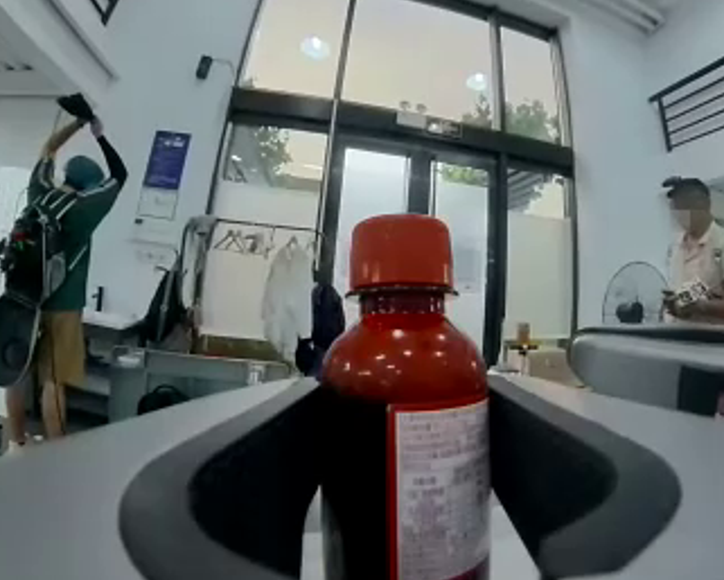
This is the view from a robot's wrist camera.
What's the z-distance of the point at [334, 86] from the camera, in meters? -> 2.73 m
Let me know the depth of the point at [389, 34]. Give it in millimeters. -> 2814 mm
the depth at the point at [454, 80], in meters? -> 2.94 m
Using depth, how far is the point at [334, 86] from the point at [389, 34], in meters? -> 0.90 m
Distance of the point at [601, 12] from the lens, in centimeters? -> 275 cm
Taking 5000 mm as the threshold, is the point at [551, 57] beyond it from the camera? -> no
